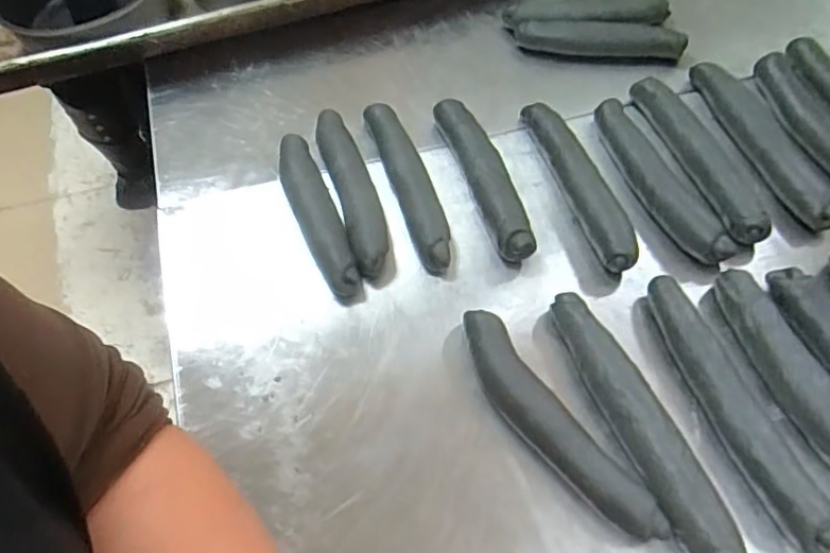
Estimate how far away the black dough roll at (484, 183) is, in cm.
49.6
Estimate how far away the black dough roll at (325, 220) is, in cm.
48.5
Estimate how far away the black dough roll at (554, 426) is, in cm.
38.5
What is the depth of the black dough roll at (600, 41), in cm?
58.1
